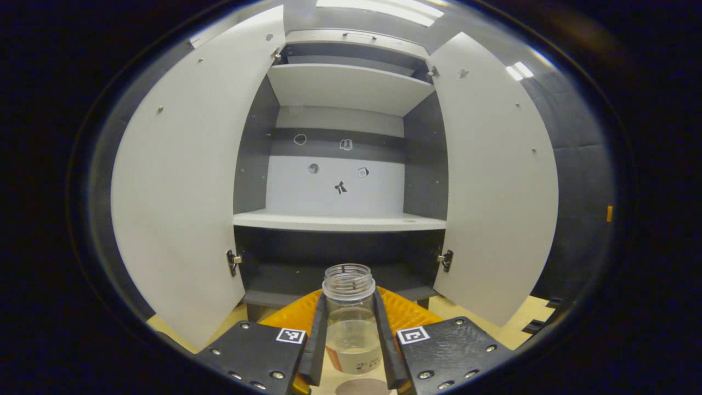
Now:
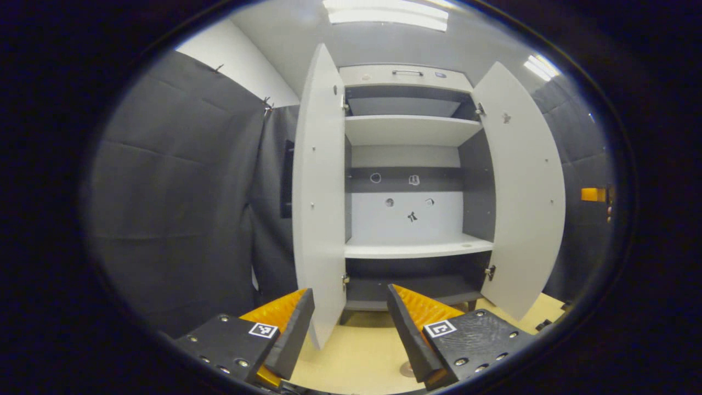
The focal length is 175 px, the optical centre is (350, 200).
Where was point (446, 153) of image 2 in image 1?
[389, 122]
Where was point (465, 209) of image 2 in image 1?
[407, 183]
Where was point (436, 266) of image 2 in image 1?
[370, 251]
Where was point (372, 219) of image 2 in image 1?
[291, 188]
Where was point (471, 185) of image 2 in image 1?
[416, 158]
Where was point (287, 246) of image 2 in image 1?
hidden
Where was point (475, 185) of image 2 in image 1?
[421, 157]
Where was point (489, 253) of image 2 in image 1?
[442, 233]
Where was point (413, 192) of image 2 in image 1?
[344, 158]
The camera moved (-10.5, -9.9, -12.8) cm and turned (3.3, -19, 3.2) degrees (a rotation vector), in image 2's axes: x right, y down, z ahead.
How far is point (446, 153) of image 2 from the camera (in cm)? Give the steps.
Match in image 1: (389, 122)
Lens distortion: too large to triangulate
Depth by eye ≈ 71.9 cm
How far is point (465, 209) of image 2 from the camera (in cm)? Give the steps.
Match in image 1: (407, 183)
Lens distortion: too large to triangulate
Depth by eye ≈ 66.8 cm
